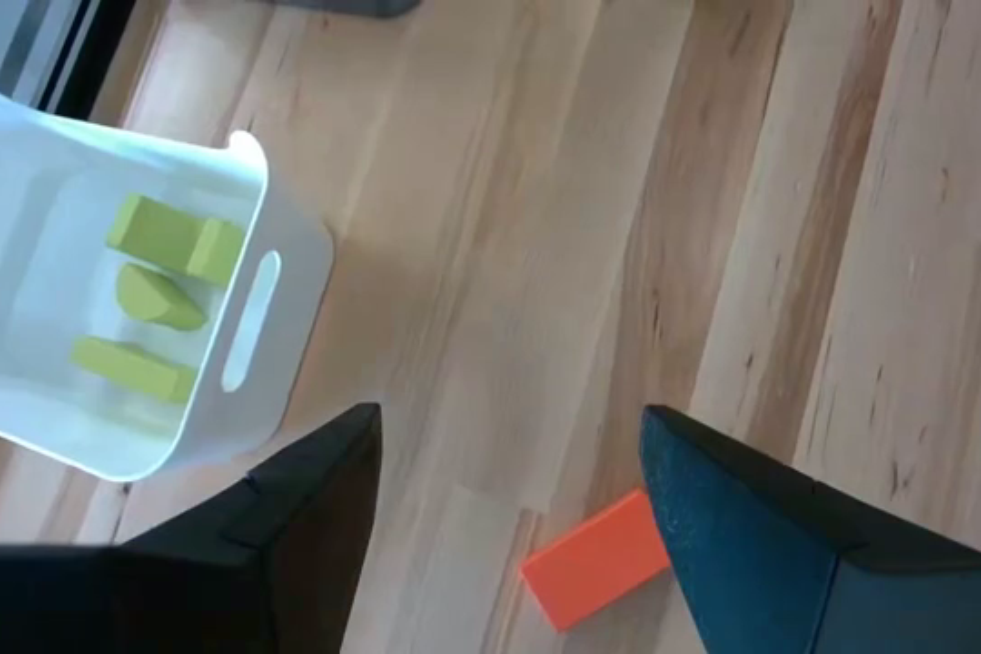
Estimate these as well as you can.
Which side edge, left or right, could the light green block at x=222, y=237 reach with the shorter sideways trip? Left.
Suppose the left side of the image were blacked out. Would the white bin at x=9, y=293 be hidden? Yes.
